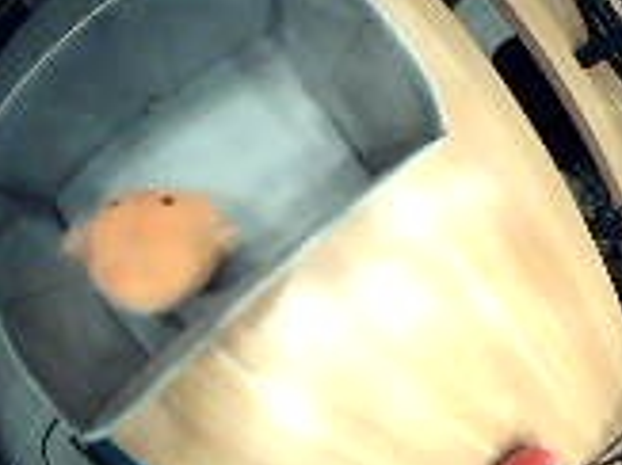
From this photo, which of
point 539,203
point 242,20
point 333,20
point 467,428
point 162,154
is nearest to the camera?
point 333,20

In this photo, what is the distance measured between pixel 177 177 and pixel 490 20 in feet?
6.085

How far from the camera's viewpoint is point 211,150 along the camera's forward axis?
1.001ft

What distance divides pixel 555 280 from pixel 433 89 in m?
0.406

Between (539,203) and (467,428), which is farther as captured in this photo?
(539,203)

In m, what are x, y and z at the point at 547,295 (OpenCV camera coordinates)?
(0.369, 0.109, 0.350)

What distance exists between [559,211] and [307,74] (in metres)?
0.445

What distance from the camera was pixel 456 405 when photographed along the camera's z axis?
1.084ft

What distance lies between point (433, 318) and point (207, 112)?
356mm

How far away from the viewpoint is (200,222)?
0.231 metres

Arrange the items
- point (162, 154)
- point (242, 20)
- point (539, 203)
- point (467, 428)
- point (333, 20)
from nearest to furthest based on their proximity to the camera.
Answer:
point (333, 20), point (242, 20), point (162, 154), point (467, 428), point (539, 203)

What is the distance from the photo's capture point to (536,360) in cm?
34.4

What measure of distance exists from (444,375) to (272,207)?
30.1cm

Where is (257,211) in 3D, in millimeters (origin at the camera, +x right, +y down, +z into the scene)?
(-55, -21, 306)

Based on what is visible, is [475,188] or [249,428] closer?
[249,428]

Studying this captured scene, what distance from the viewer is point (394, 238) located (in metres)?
0.333

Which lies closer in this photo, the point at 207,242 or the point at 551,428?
the point at 207,242

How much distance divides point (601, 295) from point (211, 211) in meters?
0.663

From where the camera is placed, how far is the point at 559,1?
30.6 centimetres

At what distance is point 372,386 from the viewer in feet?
1.060

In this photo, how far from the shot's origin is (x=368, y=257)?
330mm

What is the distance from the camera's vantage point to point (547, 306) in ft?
1.146

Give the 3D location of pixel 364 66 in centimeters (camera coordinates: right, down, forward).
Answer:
(3.5, -13.6, 21.5)
